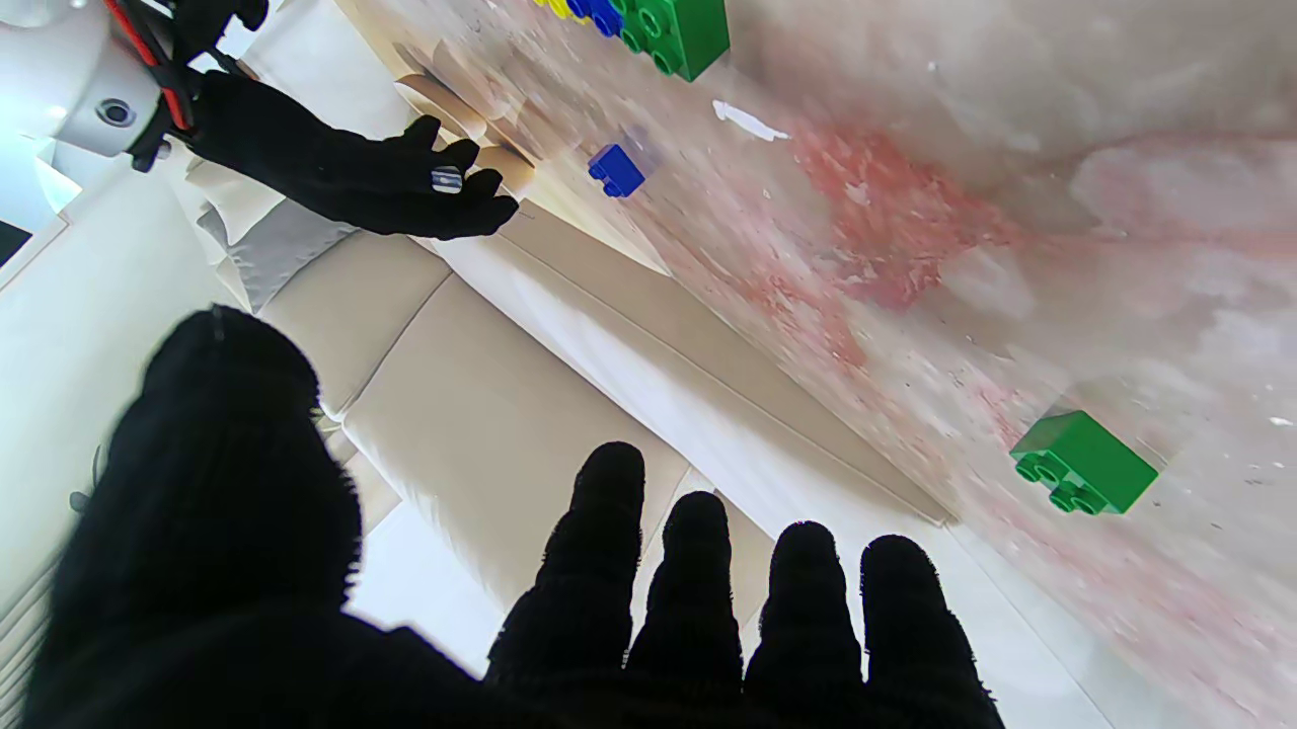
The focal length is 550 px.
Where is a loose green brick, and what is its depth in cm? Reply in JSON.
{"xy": [1084, 464], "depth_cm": 19.2}
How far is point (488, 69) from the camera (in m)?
0.453
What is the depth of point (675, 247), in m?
0.450
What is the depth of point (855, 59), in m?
0.148
